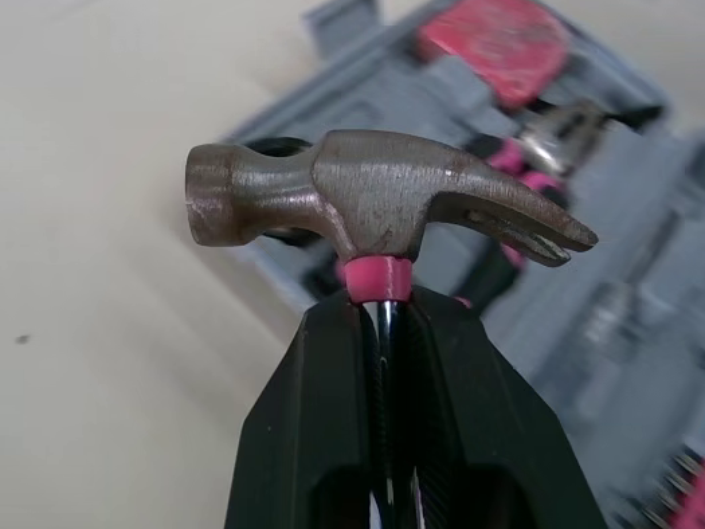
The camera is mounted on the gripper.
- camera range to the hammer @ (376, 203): 4 inches
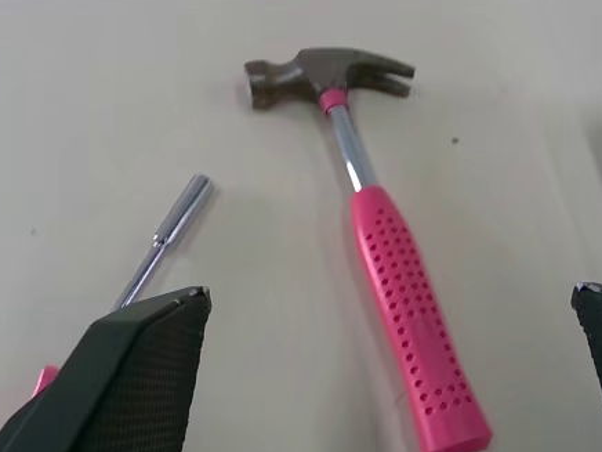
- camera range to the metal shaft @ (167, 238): 9 inches
